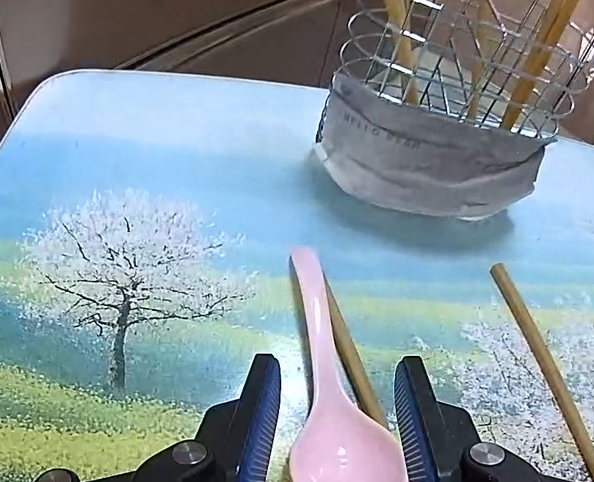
**How much distance separates the camera from the pink spoon at 335,453? Measure in meters. Tell me briefly.**
It's about 0.179 meters away.

**Out of the point at 186,330 and the point at 551,160, which one is the farther away? Tell me briefly.**
It's the point at 551,160.

**How much farther than the point at 217,466 is the point at 550,135 from the camera? Measure in meters. Tell me briefly.**
0.171 meters.

**Say the depth of the point at 45,315. Measure in meters. Tell me briefly.**
Looks like 0.211 meters.

